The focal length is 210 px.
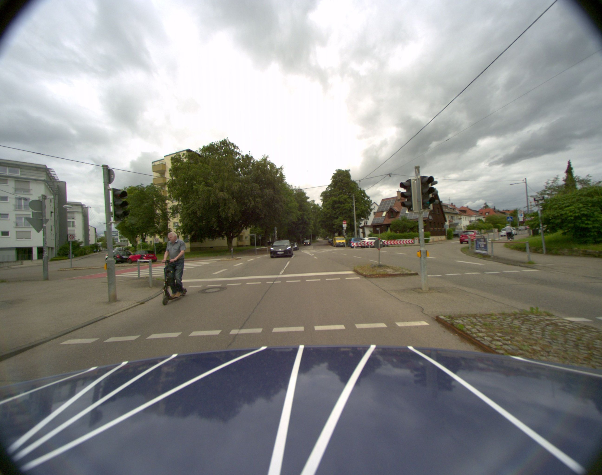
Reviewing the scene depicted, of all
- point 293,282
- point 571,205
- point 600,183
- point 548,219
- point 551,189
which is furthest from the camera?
point 551,189

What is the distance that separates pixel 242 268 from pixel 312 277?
5156 millimetres

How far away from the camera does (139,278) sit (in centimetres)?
1119

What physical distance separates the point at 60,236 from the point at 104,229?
2619 inches

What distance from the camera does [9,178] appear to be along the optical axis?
34654 mm

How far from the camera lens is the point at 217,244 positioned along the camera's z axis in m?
47.5

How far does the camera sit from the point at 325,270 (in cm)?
1072

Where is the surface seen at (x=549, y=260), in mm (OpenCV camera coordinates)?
(11448, 964, 9800)

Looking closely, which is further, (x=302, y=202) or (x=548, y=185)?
(x=302, y=202)

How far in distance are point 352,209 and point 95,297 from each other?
4686cm

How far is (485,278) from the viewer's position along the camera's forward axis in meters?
7.61

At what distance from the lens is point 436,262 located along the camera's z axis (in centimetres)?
1201

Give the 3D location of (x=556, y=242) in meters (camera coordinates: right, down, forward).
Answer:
(13.80, 0.12, 11.46)

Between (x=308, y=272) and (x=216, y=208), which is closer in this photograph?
(x=308, y=272)

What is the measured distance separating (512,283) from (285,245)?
14903 mm

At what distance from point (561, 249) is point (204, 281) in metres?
16.6

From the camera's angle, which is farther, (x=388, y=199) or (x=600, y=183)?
(x=388, y=199)

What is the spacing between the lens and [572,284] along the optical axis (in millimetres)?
6333

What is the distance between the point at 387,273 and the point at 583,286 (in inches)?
209

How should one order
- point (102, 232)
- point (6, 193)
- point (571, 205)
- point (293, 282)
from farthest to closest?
1. point (6, 193)
2. point (571, 205)
3. point (293, 282)
4. point (102, 232)

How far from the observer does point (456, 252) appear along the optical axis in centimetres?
1654

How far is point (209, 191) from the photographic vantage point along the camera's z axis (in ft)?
90.2

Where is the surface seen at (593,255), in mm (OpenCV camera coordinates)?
(11969, 638, 8690)
